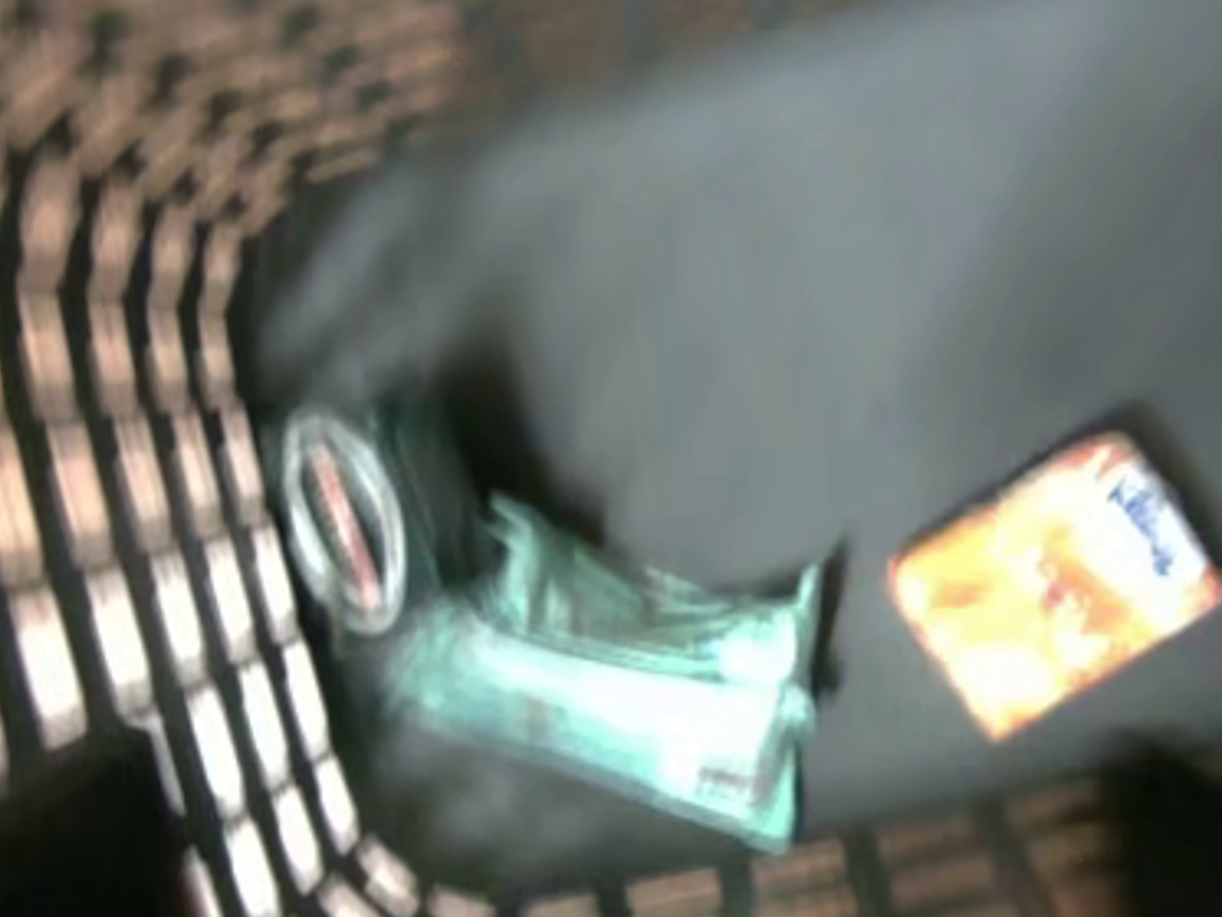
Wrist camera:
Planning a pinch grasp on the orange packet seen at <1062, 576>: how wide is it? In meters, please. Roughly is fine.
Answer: Around 0.06 meters, I'd say.
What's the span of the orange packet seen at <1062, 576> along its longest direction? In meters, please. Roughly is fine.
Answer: Looks like 0.08 meters.
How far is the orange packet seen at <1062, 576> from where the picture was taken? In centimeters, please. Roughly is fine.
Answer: The depth is 29 centimeters.
